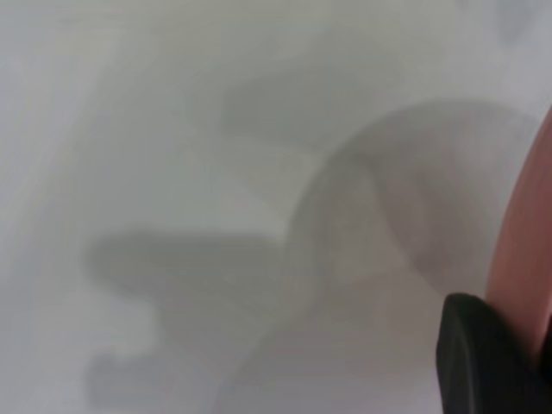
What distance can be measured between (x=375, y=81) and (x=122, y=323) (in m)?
0.18

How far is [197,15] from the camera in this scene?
27.7cm

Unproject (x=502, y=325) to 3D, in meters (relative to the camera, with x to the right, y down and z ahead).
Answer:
(0.046, 0.023, 0.110)

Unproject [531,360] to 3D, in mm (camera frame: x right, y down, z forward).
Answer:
(46, 27, 99)

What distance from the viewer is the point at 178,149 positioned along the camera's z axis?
0.27 m

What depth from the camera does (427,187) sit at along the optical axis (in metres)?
0.29

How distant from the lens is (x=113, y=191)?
26.3 cm

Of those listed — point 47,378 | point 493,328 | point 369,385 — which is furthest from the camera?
point 369,385

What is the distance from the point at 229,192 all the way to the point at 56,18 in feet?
0.40

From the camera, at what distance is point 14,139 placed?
0.26m

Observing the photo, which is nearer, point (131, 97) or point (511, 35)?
point (131, 97)

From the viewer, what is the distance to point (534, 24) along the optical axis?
311 millimetres

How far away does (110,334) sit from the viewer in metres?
0.26

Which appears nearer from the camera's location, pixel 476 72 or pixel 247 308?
pixel 247 308

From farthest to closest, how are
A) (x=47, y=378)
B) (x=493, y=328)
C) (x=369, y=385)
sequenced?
(x=369, y=385), (x=47, y=378), (x=493, y=328)

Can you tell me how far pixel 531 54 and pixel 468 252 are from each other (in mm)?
122

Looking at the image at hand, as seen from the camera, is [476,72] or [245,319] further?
[476,72]

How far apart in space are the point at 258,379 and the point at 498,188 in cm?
17.0

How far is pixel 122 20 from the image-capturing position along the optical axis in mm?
270

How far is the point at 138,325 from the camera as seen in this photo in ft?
0.86

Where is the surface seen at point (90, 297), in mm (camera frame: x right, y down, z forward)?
(-93, 41, 259)

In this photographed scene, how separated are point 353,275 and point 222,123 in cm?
10.6

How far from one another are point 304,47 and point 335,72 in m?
0.02
